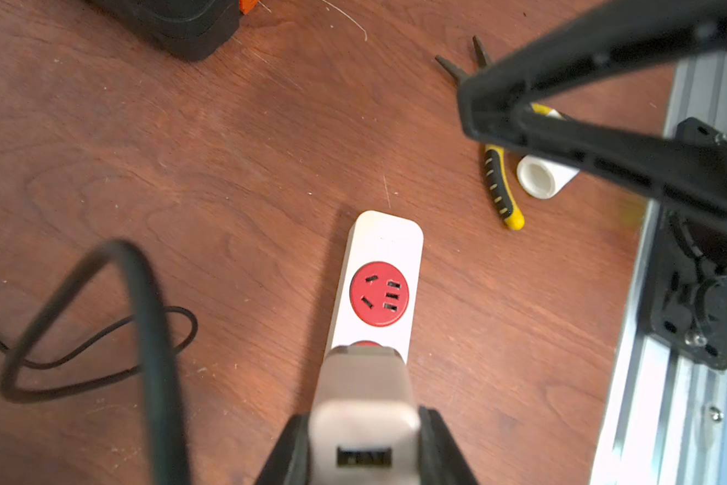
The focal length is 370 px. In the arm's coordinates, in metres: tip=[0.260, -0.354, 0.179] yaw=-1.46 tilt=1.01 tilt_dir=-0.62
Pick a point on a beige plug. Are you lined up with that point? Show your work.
Beige plug: at (363, 450)
Spot straight below the gripper: (367, 421)
Gap right in the image ≈ -0.009 m
Gap up in the image ≈ -0.002 m
Image right, in the arm's axes = (cos(yaw), sin(yaw)) = (cos(-1.46), sin(-1.46)) = (0.111, -0.994)
Image up, in the arm's axes = (-sin(yaw), cos(yaw)) = (0.994, 0.111)
Move = gap right × image right + gap up × image up = -0.009 × (0.111, -0.994) + (-0.002) × (0.994, 0.111) = (-0.003, 0.009) m
New position = tip + move = (0.260, -0.354) + (-0.003, 0.009) = (0.257, -0.345) m
Distance to move = √((-0.003)² + 0.009²) = 0.009 m
Lined up (within 0.02 m)? 0.009 < 0.02, so yes
